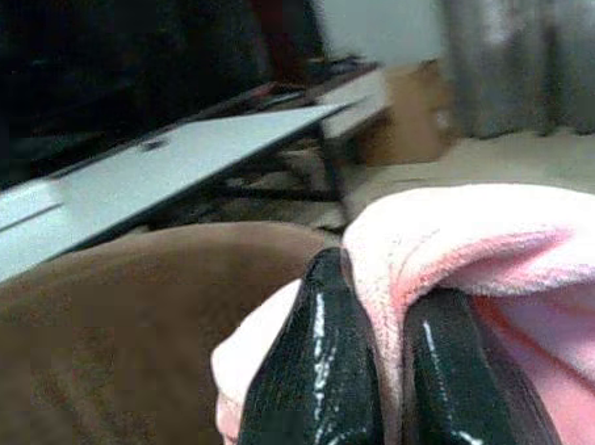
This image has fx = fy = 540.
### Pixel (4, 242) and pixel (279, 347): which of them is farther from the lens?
pixel (4, 242)

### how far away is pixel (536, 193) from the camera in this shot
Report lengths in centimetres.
7.8

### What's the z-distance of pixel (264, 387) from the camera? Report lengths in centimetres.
6.7

